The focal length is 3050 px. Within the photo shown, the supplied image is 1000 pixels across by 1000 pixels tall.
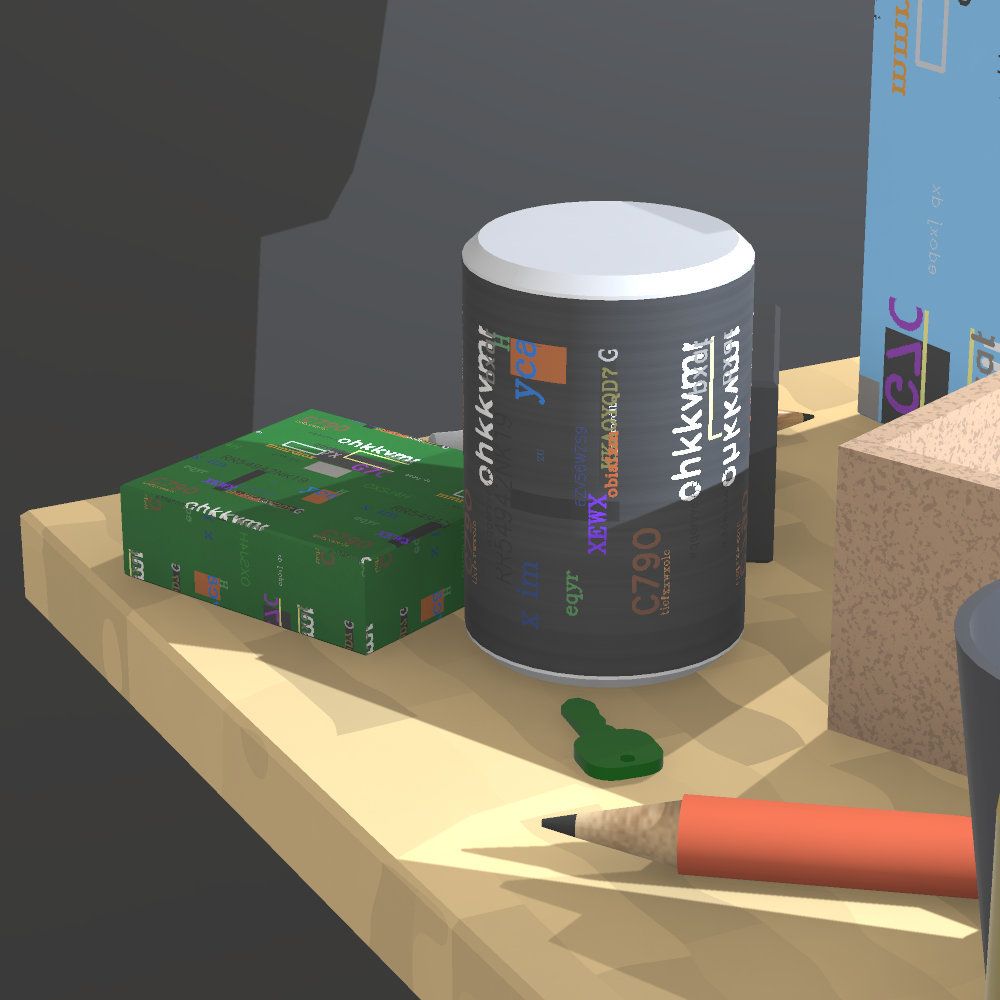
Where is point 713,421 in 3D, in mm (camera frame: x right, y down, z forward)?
(53, -20, 760)

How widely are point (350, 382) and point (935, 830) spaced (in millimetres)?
608

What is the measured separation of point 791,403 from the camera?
0.980 m

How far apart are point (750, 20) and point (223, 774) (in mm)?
595

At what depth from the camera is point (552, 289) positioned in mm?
741

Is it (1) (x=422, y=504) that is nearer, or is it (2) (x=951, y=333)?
(1) (x=422, y=504)

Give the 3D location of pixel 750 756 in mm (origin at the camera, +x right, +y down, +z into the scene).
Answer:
(61, 62, 743)

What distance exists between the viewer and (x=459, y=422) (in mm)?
1276

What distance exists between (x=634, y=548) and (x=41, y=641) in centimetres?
50.5

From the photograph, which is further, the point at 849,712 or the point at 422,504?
the point at 422,504

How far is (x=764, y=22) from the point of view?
1.284m

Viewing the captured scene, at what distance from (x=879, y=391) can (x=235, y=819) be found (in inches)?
17.17

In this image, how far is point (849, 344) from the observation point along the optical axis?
53.57 inches

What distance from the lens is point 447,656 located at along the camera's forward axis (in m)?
0.798

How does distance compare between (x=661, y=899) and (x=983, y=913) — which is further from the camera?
(x=661, y=899)

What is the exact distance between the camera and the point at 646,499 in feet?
2.486

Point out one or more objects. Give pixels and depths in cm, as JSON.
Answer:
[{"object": "box", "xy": [308, 529], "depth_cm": 80.8}, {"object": "key", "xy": [610, 745], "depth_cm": 74.1}]

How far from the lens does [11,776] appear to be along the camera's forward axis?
1230 mm
